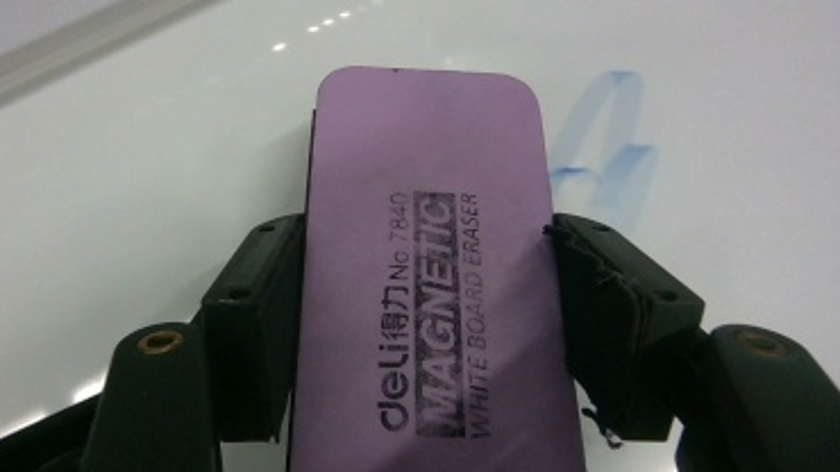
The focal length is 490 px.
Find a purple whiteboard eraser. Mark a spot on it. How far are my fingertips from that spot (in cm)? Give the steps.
Where the fingertips would meet: at (423, 269), depth: about 11.4 cm
Purple whiteboard eraser: at (437, 416), depth: about 7.8 cm
Forward = object depth - fingertip depth = 7.8 - 11.4 = -3.6 cm
Right of the fingertips: about -0.1 cm
Down from the fingertips: about 2.1 cm
Total distance = sqrt(forward^2 + right^2 + down^2) = sqrt((-3.6)^2 + (-0.1)^2 + 2.1^2) = 4.2 cm
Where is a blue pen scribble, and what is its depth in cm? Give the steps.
Pixel: (602, 169)
Edges: (561, 129), (656, 161)
Span in pixels = sqrt((656 - 561)^2 + (161 - 129)^2) = 100 px
True span: about 2.8 cm
Depth = focal length * true span / span in pixels = 490 * 2.8 / 100 = 13.7 cm
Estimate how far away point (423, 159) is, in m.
0.096
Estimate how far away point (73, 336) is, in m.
0.120
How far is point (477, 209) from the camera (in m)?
0.092
